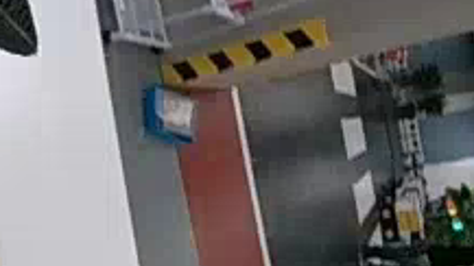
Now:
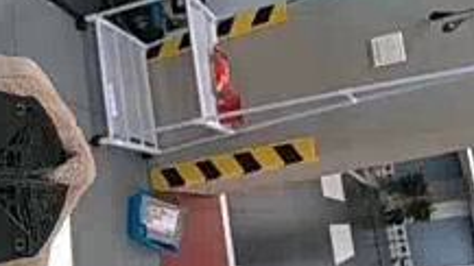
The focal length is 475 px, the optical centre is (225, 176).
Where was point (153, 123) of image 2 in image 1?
[161, 13]
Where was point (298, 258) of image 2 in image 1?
[310, 153]
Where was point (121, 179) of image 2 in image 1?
[135, 75]
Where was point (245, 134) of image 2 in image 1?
[255, 20]
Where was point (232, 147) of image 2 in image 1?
[243, 35]
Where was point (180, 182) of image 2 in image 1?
[192, 75]
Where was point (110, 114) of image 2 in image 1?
[118, 6]
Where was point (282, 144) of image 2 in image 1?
[293, 30]
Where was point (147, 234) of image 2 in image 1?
[163, 126]
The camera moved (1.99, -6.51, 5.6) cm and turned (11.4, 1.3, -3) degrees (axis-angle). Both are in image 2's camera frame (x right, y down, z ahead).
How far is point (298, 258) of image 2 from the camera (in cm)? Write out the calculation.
Same point in image 1: (310, 153)
Lens distortion: small
With the camera's turn undone = (310, 153) rotated by (-11.4, -1.3, 3) degrees = (298, 252)
Disparity in y = 252 − 258 = -6 px, too small to triangulate
Estimated depth ≈ 463.0 cm
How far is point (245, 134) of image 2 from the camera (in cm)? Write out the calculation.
Same point in image 1: (255, 20)
Lens distortion: small
With the camera's turn undone = (255, 20) rotated by (-11.4, -1.3, 3) degrees = (248, 121)
Disparity in y = 121 − 134 = -13 px
Pixels from centre = 121 − 176 = -55 px
Depth = (focal length × move down − pixels from centre × move ahead) / disparity = (475 × (-6.51) − (-55) × 5.6) / (-13) = (-3092.25 − (-308)) / (-13) = -2784.25 / (-13) = 214.2 cm
